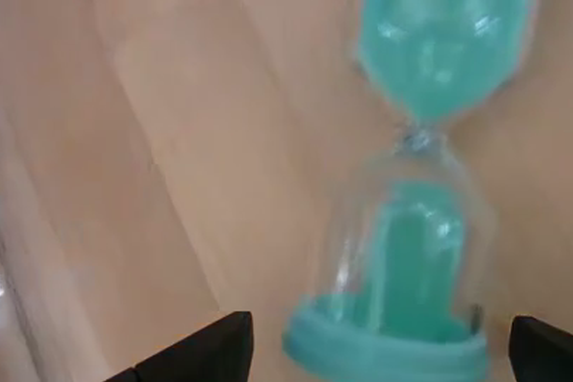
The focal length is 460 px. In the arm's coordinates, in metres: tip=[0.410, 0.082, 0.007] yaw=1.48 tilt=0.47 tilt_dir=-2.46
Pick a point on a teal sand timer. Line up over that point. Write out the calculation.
Teal sand timer: at (411, 263)
Going straight down, the gripper lands at: (379, 333)
Offset right in the picture ≈ 0.008 m
Offset up in the picture ≈ 0.017 m
Picture right, in the arm's axes = (cos(yaw), sin(yaw)) = (cos(1.48), sin(1.48)) = (0.091, 0.996)
Picture up, in the arm's axes = (-sin(yaw), cos(yaw)) = (-0.996, 0.091)
Move = offset right · picture right + offset up · picture up = 0.008 · (0.091, 0.996) + 0.017 · (-0.996, 0.091) = (-0.016, 0.010) m
Target = tip + move = (0.410, 0.082) + (-0.016, 0.010) = (0.394, 0.092) m
Length of the move = √((-0.016)² + 0.010²) = 0.019 m
Already lined up (within 0.02 m)? 0.019 < 0.02, so yes
